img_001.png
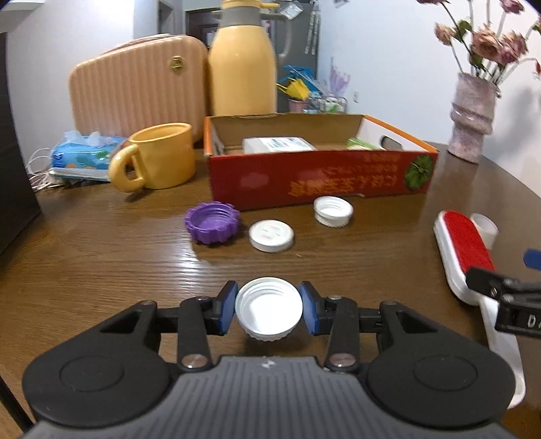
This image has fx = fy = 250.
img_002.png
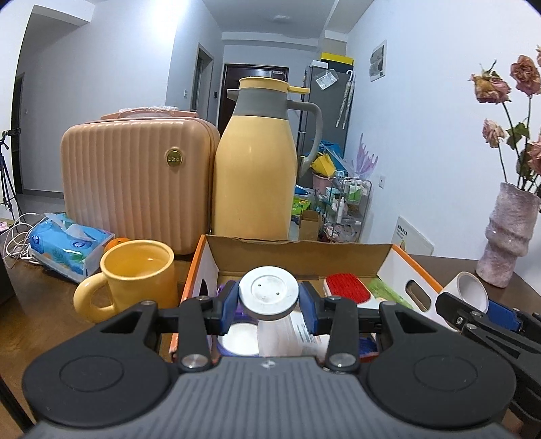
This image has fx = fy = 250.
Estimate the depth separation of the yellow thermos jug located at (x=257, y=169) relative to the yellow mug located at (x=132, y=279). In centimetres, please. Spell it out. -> thirteen centimetres
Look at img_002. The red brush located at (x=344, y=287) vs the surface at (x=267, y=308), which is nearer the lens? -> the surface at (x=267, y=308)
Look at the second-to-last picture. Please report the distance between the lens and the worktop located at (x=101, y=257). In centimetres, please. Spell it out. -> twenty-three centimetres
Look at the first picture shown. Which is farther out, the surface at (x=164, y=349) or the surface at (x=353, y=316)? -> the surface at (x=164, y=349)
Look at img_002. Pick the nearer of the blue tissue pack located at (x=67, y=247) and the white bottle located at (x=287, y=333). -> the white bottle
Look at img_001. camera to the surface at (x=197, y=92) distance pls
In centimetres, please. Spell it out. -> forty-two centimetres
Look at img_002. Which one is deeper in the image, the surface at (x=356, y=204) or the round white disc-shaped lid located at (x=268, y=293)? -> the surface at (x=356, y=204)
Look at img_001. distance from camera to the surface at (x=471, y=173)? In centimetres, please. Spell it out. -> forty-five centimetres
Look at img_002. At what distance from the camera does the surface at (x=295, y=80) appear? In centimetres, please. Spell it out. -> three hundred ninety-seven centimetres
